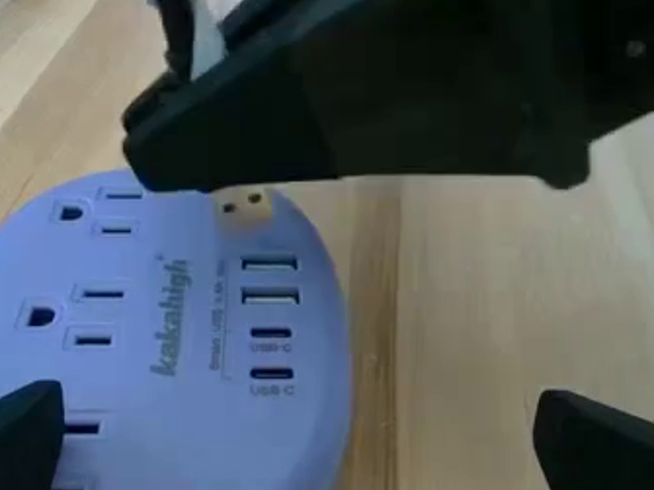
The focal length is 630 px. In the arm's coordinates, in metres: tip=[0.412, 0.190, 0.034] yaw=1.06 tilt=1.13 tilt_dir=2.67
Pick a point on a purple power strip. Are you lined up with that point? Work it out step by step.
Purple power strip: at (135, 416)
Spot straight below the gripper: (303, 426)
Gap right in the picture ≈ -0.030 m
Gap up in the picture ≈ 0.003 m
Picture right, in the arm's axes = (cos(yaw), sin(yaw)) = (cos(1.06), sin(1.06)) = (0.489, 0.872)
Picture up, in the arm's axes = (-sin(yaw), cos(yaw)) = (-0.872, 0.489)
Move = gap right · picture right + gap up · picture up = -0.030 · (0.489, 0.872) + 0.003 · (-0.872, 0.489) = (-0.017, -0.025) m
New position = tip + move = (0.412, 0.190) + (-0.017, -0.025) = (0.395, 0.165) m
Distance to move = √((-0.017)² + (-0.025)²) = 0.030 m
Lined up (within 0.02 m)? 0.030 ≥ 0.02, so no
